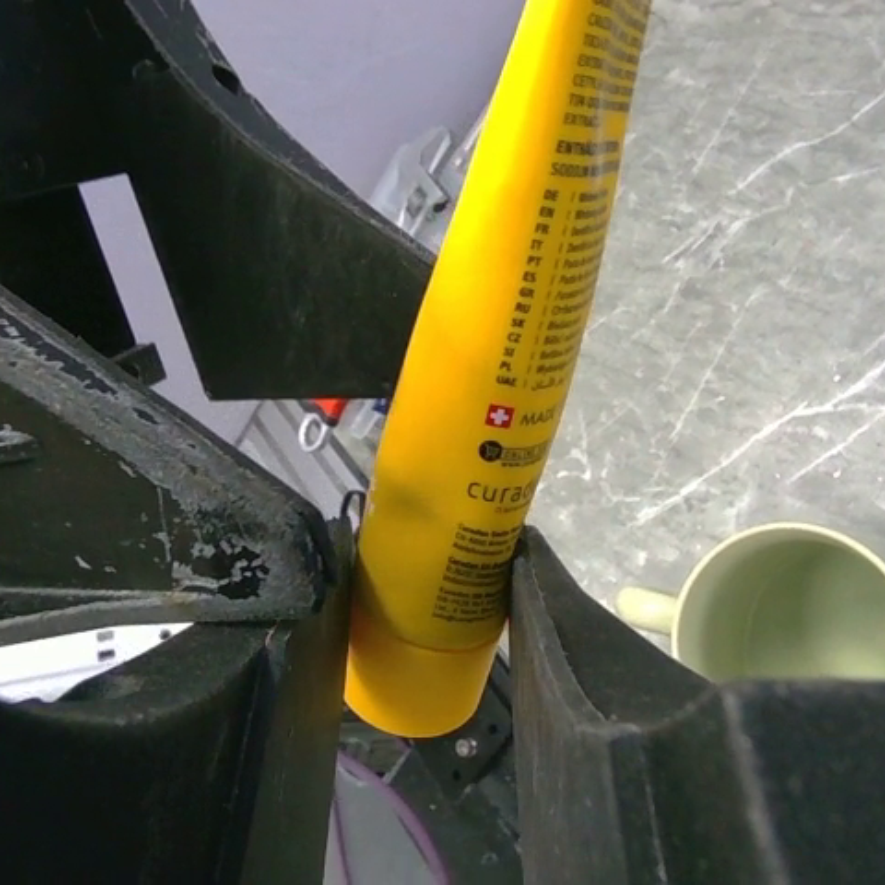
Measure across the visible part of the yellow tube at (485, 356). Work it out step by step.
Actual size ≈ 2.4 cm
Opposite edges: (412, 337), (571, 380)
Apparent size = √((571 − 412)² + (380 − 337)²) = 165 px
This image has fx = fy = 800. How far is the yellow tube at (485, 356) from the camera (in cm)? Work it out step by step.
Depth = focal length × actual size / apparent size = 800 × 2.4 / 165 = 11.6 cm
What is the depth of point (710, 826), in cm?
3.0
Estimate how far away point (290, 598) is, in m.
0.092
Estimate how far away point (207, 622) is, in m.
0.094
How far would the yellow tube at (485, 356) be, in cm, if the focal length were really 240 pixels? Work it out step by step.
Depth = focal length × actual size / apparent size = 240 × 2.4 / 165 = 3.5 cm
